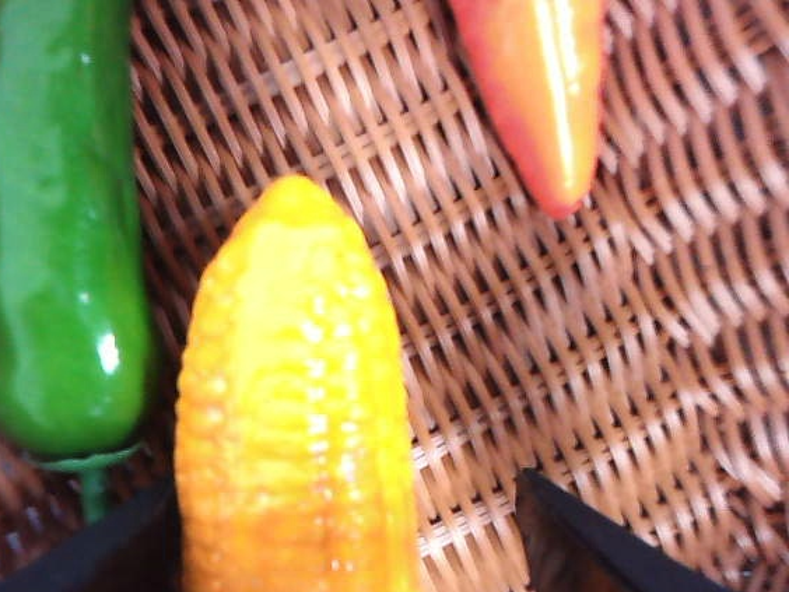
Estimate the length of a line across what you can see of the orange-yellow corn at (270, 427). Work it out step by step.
Actual span ≈ 3.8 cm
Opposite edges: (175, 433), (407, 420)
Span in the image = √((407 − 175)² + (433 − 420)²) = 232 px
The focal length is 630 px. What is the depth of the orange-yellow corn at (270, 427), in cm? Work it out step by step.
Distance = focal length × actual span ÷ span in the image = 630 × 3.8 ÷ 232 = 10.3 cm
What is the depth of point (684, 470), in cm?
14.7
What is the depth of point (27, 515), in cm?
13.4
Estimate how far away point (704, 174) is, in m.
0.125
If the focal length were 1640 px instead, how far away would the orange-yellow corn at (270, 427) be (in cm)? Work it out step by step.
Distance = focal length × actual span ÷ span in the image = 1640 × 3.8 ÷ 232 = 26.9 cm
